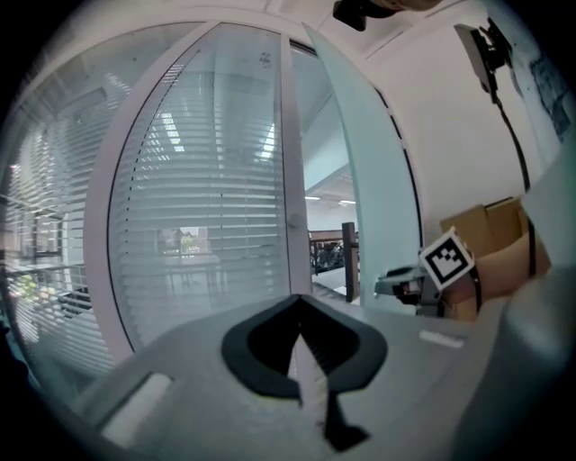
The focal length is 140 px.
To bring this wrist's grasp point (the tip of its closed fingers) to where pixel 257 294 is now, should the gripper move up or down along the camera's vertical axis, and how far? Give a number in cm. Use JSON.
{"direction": "down", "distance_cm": 8.4}

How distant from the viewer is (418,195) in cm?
65.5

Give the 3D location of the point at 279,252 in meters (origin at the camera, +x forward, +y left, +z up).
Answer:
(0.282, 0.028, -0.052)

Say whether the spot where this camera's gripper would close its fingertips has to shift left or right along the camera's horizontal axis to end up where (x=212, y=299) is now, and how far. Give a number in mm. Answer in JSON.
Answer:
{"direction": "left", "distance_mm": 161}

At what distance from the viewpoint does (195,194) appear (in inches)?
8.81

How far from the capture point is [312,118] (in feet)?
7.187

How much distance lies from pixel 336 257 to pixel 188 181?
12.296ft

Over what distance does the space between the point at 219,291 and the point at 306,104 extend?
2.840 meters

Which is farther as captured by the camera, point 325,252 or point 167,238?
point 325,252

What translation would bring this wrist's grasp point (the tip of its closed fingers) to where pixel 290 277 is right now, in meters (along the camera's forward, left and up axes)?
(0.173, 0.013, -0.055)

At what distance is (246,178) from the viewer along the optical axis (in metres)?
0.267

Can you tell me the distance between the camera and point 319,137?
2.154m

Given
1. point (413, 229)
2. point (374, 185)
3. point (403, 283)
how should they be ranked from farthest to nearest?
point (413, 229), point (374, 185), point (403, 283)

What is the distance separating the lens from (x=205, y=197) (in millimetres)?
231

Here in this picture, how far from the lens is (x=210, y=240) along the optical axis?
9.06 inches

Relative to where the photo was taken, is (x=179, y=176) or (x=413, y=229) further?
(x=413, y=229)

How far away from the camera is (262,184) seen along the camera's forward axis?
11.05 inches

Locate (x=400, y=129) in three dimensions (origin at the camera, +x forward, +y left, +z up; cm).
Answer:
(68.8, -76.8, 70.8)

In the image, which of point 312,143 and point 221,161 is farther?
point 312,143

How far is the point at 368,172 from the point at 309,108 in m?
2.439

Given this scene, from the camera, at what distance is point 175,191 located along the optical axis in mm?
207

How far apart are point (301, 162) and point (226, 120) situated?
0.693ft

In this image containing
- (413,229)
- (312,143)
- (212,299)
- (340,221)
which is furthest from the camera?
(340,221)

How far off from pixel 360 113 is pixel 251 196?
703 mm

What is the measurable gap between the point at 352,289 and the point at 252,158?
6.343ft

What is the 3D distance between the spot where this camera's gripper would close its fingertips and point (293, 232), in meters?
0.188

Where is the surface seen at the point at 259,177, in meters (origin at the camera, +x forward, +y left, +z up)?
(0.279, 0.071, 0.108)
